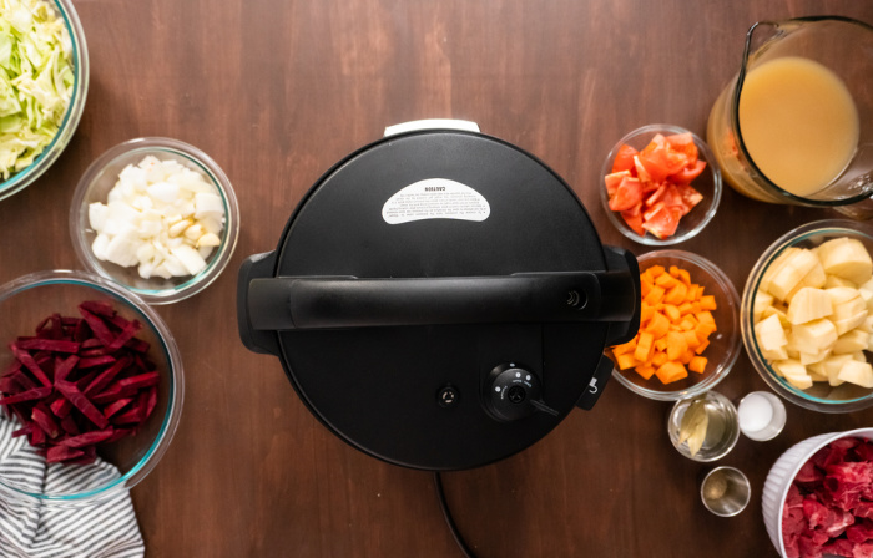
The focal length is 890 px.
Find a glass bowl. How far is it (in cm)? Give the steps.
Pixel: (100, 193)
Endpoints: (95, 161), (215, 279)
Apparent size = √((215 - 95)² + (279 - 161)²) = 168 px
Actual size ≈ 16.2 cm
Distance = focal length × actual size / apparent size = 890 × 16.2 / 168 = 85.8 cm
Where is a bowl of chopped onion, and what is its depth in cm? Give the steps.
Pixel: (155, 218)
Endpoints: (77, 186), (232, 252)
Apparent size = √((232 - 77)² + (252 - 186)²) = 168 px
Actual size ≈ 16.0 cm
Distance = focal length × actual size / apparent size = 890 × 16.0 / 168 = 84.8 cm
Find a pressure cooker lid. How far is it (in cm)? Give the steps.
Pixel: (442, 302)
Endpoints: (240, 294), (636, 305)
Apparent size = √((636 - 240)² + (305 - 294)²) = 396 px
Actual size ≈ 31.8 cm
Distance = focal length × actual size / apparent size = 890 × 31.8 / 396 = 71.5 cm
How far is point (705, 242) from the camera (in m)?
0.892
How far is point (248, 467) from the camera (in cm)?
87.1
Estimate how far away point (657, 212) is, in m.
0.858
